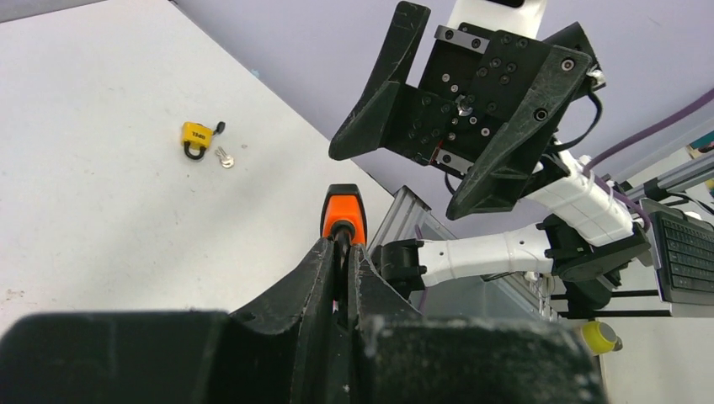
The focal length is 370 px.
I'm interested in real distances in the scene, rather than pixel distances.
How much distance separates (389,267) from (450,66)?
1.280 feet

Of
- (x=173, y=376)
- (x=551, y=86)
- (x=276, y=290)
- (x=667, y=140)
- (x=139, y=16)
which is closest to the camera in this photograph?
(x=173, y=376)

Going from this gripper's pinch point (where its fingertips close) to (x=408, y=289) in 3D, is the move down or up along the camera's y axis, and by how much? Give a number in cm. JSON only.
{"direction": "down", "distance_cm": 11.7}

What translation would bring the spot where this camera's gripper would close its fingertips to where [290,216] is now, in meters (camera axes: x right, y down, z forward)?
(-0.116, 0.002, 0.531)

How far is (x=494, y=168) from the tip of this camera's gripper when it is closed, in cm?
10.3

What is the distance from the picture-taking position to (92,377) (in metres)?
0.030

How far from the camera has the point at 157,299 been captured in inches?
19.40

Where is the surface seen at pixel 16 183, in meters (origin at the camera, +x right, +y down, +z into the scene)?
(-0.441, -0.031, 0.469)

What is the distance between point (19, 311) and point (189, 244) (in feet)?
0.662

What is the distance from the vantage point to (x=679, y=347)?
2056 mm

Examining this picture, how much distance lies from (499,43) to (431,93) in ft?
0.171

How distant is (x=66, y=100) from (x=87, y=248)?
251mm

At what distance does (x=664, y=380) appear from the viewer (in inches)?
79.46

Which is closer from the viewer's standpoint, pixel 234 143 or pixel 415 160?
pixel 415 160

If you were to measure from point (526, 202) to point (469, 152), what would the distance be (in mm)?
623

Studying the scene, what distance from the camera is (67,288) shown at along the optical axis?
1.459ft

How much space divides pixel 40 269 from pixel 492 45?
21.46 inches

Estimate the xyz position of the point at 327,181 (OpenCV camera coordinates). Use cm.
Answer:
(-5.8, -5.4, 77.9)

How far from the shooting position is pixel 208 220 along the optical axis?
588 millimetres

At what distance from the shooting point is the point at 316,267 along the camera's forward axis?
110 millimetres

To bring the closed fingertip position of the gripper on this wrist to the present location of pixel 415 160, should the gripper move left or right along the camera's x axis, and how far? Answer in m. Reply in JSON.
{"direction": "right", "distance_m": 0.049}

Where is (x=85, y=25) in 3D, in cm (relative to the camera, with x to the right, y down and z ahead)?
(-48.0, -32.2, 64.2)

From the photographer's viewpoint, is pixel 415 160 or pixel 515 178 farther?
pixel 415 160

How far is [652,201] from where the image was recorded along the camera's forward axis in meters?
0.609

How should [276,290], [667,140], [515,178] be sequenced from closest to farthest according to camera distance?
[276,290] < [515,178] < [667,140]

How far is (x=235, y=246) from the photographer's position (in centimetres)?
59.3
